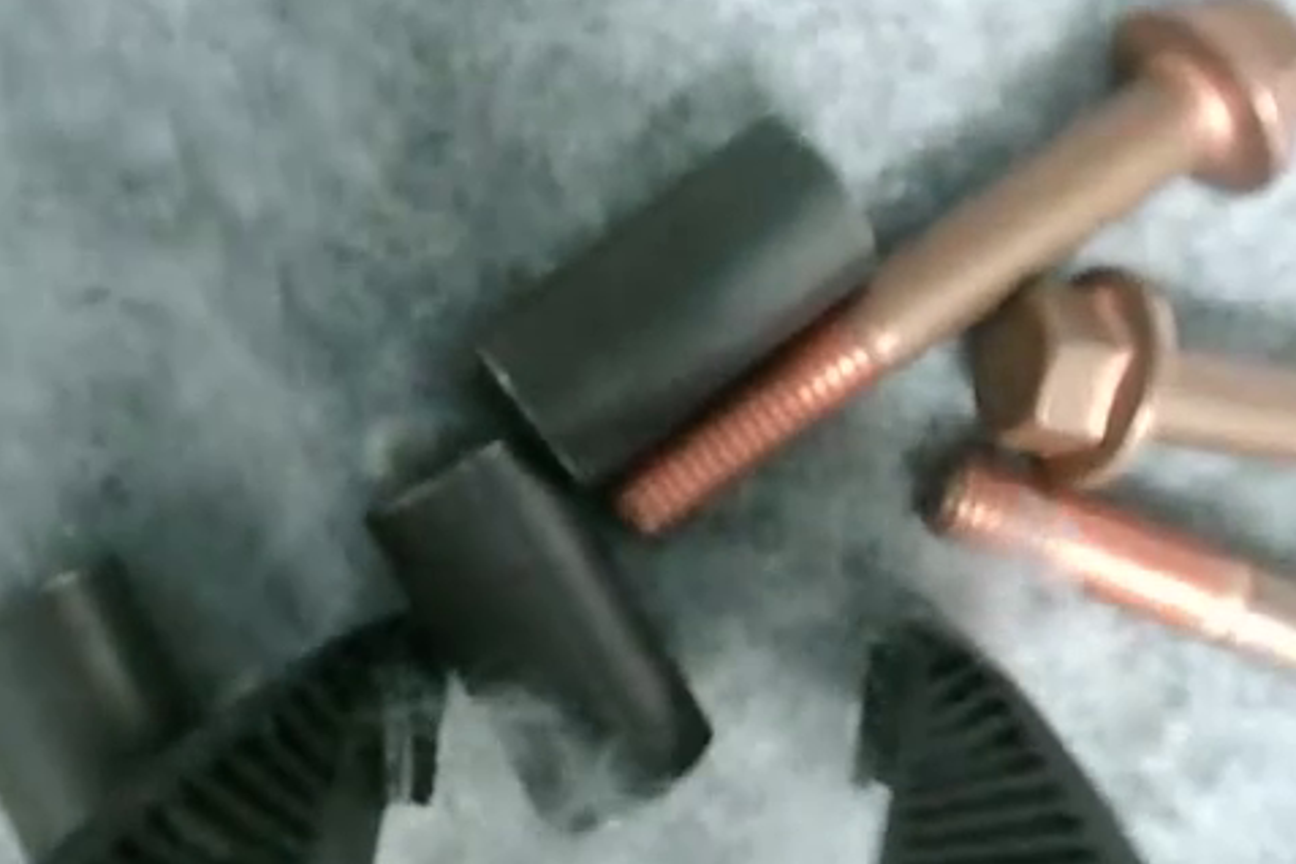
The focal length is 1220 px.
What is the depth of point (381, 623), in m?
0.121
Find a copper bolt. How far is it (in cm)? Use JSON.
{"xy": [1044, 199], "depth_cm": 12.0}
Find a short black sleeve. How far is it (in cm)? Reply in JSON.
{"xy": [542, 620], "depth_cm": 11.8}
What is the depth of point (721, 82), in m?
0.120
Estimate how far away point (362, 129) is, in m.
0.117
